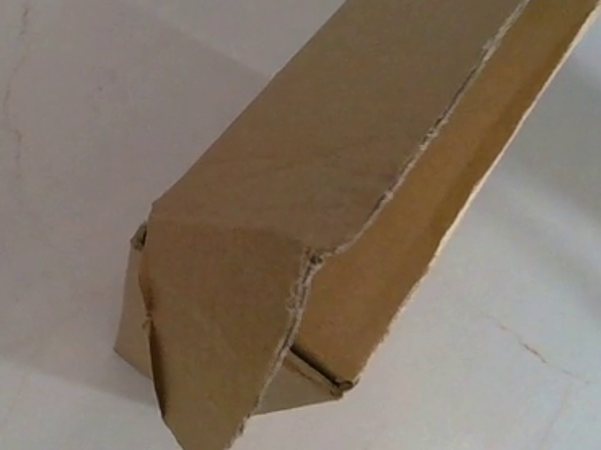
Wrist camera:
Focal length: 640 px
depth of the spot at pixel (537, 70)
Answer:
15.7 centimeters.
Which sits closer to the camera, the spot at pixel (81, 441) or the spot at pixel (492, 44), in this frame?
Answer:
The spot at pixel (492, 44).
The spot at pixel (477, 312) or the spot at pixel (277, 186), which one's closer?
Answer:
The spot at pixel (277, 186).
